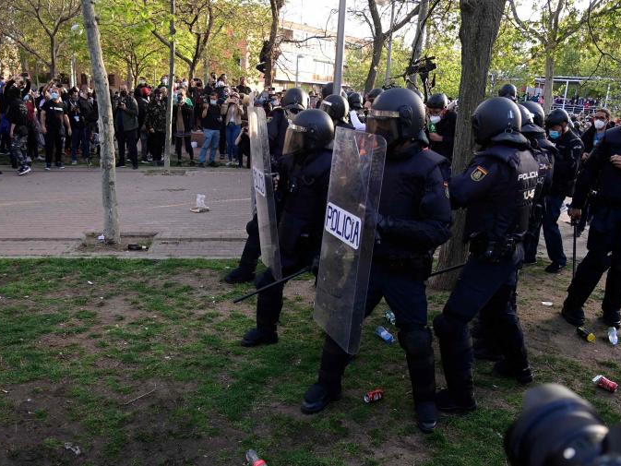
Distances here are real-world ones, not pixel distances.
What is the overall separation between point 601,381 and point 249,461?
2.66 m

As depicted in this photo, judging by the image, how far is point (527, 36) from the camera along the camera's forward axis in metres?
12.0

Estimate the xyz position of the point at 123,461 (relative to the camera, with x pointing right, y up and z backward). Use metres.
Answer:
(-1.04, -1.28, -3.27)

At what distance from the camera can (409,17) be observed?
15446 mm

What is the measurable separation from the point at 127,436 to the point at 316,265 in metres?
1.57

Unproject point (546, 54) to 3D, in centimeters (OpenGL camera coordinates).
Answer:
(448, 338, -1104)

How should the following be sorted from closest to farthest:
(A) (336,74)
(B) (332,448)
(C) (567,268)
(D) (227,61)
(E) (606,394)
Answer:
(B) (332,448) < (E) (606,394) < (C) (567,268) < (A) (336,74) < (D) (227,61)

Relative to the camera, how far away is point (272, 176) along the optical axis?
466cm

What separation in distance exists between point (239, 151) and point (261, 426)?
1243 cm

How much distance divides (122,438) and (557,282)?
17.3ft

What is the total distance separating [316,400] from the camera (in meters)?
3.81

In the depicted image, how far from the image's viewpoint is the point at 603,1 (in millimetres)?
9397

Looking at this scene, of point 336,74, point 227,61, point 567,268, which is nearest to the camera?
point 567,268

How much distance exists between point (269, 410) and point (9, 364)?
205 cm

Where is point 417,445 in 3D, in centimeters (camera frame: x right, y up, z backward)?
(64, -127, -349)

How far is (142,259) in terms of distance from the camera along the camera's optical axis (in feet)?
23.2

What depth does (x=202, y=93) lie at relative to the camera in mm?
17920

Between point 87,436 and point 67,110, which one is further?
point 67,110

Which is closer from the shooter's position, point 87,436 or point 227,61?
point 87,436

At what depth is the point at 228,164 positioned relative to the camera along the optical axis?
15707 mm

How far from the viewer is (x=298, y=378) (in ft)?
14.0

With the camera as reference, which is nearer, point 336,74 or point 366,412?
point 366,412

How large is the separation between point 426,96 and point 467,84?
5170 mm
